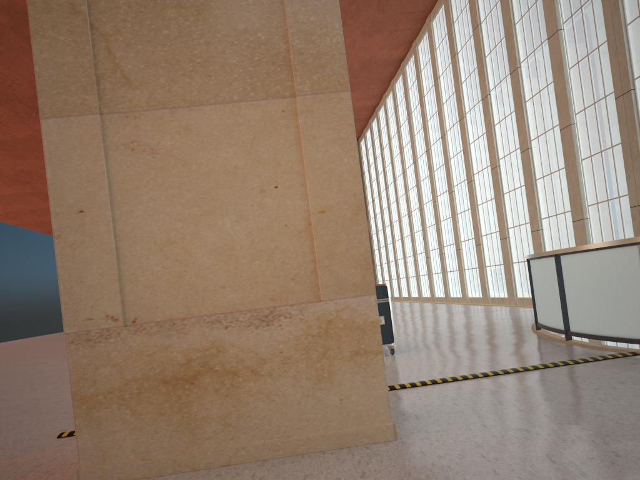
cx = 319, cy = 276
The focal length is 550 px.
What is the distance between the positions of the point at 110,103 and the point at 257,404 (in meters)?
3.26

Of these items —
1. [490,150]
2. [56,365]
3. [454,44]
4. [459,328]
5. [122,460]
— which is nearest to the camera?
[122,460]

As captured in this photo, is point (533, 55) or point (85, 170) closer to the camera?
point (85, 170)

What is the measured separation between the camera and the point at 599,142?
18.9m

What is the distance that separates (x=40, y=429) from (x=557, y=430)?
286 inches

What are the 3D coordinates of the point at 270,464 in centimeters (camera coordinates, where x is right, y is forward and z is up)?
(-46, 520, -176)

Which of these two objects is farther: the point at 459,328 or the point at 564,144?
the point at 564,144

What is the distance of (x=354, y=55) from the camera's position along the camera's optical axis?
38157 millimetres

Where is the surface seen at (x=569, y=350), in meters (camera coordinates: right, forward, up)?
(4.31, 9.56, -1.28)

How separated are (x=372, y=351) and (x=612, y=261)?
5.46m

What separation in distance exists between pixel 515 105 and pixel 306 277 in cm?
2195

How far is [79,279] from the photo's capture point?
5.28 metres

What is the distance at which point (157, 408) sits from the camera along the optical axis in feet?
17.4

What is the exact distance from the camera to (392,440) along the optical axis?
5.46 meters

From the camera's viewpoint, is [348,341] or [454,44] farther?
[454,44]

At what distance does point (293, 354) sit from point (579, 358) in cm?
543

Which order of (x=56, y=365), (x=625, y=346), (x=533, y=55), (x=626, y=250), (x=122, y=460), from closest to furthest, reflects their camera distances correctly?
(x=122, y=460) < (x=626, y=250) < (x=625, y=346) < (x=56, y=365) < (x=533, y=55)

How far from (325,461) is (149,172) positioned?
10.6ft

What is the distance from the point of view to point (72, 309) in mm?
5260

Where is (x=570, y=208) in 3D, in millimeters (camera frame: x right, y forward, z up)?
(9585, 21178, 2597)

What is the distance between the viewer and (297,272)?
216 inches

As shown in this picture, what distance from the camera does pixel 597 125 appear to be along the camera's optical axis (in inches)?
742

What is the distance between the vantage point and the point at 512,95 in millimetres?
24338
